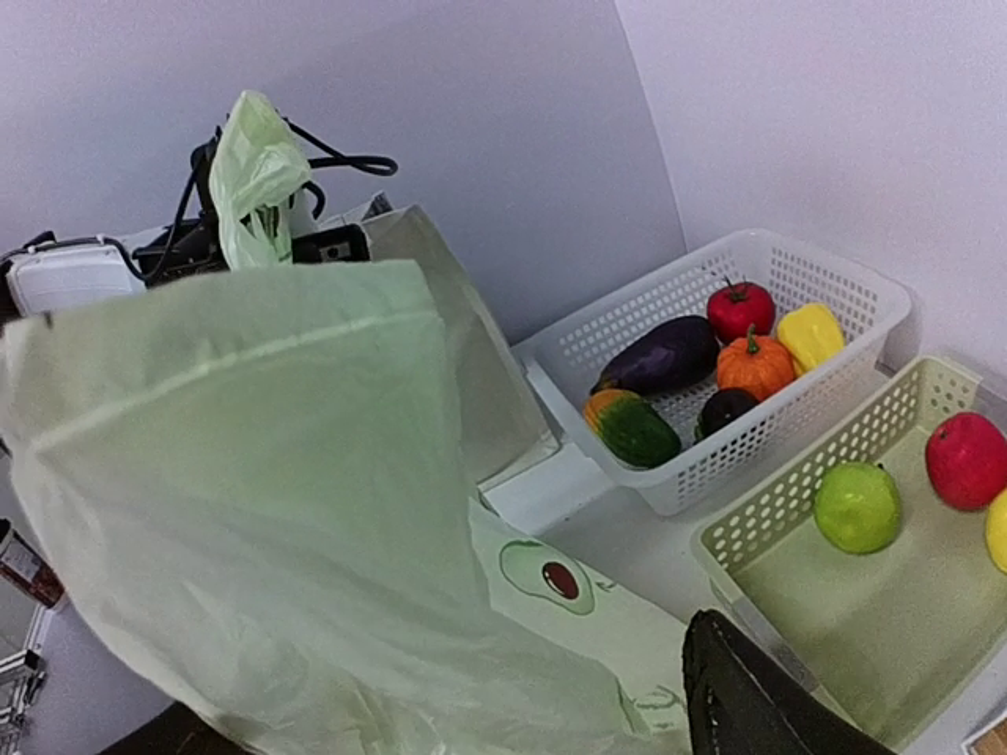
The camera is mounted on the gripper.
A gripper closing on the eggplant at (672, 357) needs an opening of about 6 cm.
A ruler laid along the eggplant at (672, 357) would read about 14 cm.
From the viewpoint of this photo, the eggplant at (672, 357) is 55 cm away.
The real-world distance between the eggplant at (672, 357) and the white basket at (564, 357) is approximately 12 cm.
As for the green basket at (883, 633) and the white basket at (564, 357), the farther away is the white basket.
